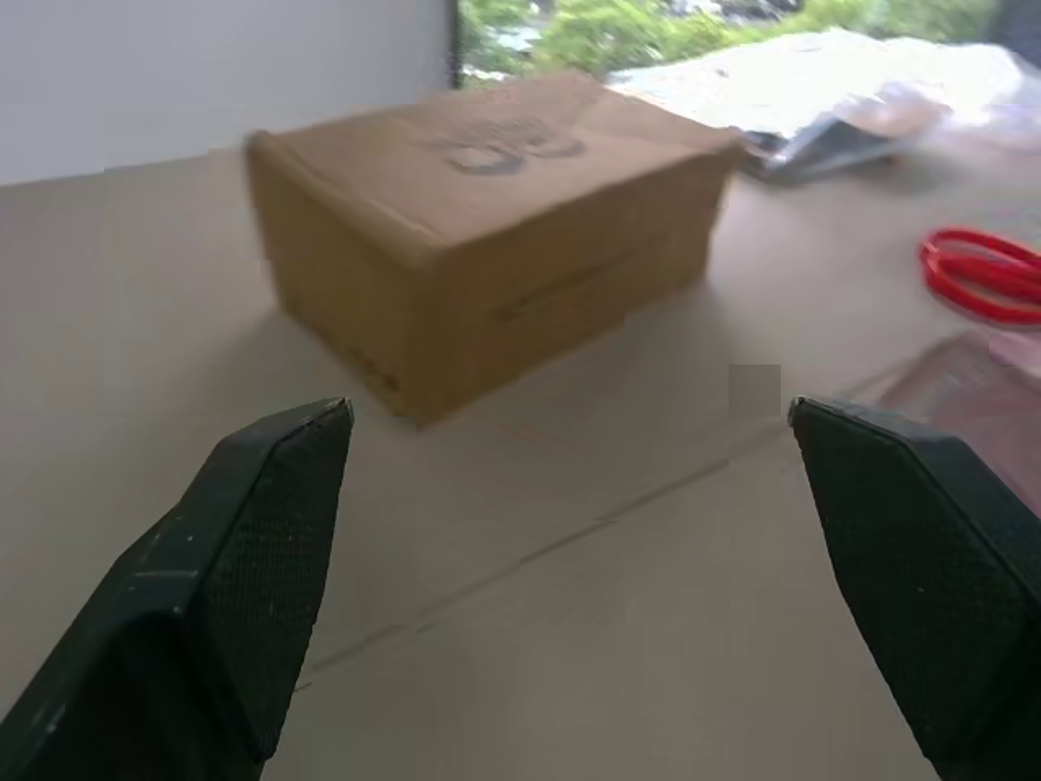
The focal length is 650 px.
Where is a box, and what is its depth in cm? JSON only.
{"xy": [487, 220], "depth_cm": 24.3}
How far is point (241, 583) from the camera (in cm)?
6.3
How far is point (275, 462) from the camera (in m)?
0.073
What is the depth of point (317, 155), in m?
0.278
